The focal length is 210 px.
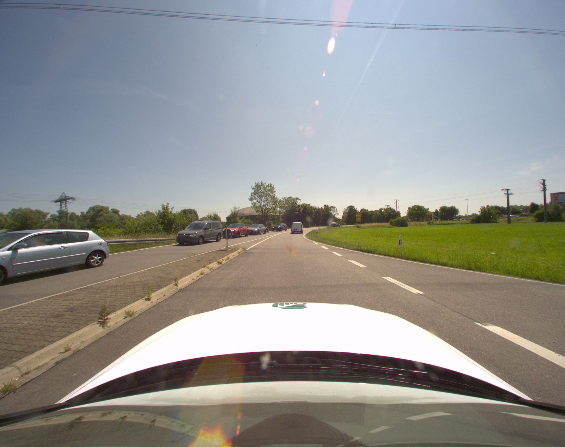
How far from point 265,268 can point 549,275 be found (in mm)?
8225

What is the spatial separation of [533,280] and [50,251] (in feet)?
46.3

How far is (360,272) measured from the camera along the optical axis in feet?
21.5

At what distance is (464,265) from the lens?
7.55 m

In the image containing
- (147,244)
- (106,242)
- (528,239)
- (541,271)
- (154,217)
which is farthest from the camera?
(154,217)

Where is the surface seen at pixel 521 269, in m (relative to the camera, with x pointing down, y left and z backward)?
(1.43, -7.18, -6.45)

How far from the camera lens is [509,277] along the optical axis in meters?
6.07

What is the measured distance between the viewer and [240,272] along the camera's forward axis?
6.69m

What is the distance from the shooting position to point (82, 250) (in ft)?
24.3

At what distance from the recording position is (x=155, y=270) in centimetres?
691

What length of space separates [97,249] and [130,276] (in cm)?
336

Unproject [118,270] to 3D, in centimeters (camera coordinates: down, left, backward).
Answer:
(165, 578, -729)

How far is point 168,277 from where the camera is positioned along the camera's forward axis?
5767 mm

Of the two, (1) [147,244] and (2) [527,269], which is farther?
(1) [147,244]

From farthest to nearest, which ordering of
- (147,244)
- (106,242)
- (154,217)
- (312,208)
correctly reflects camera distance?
(312,208), (154,217), (147,244), (106,242)

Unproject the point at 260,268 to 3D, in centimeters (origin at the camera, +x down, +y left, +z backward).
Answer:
(159, 89, -735)

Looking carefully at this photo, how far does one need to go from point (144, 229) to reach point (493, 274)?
2901 centimetres

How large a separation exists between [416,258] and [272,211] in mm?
40129

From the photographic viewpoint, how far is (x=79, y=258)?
7.32 m

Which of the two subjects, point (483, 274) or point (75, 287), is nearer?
point (75, 287)

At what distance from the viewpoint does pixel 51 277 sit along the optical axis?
6.36m

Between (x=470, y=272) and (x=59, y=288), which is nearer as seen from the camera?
(x=59, y=288)

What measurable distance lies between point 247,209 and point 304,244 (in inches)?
2412
